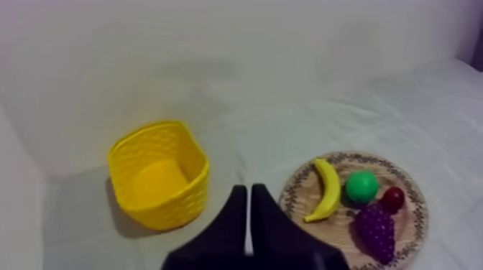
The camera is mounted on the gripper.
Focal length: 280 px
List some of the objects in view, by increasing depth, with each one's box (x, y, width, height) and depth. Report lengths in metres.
1. purple grape bunch: [355, 203, 40, 61], 0.443 m
2. red ball: [380, 187, 25, 27], 0.491 m
3. green ball: [346, 171, 33, 33], 0.507 m
4. yellow banana: [304, 159, 37, 63], 0.520 m
5. round patterned plate: [279, 152, 149, 118], 0.576 m
6. yellow basket: [108, 121, 101, 109], 0.601 m

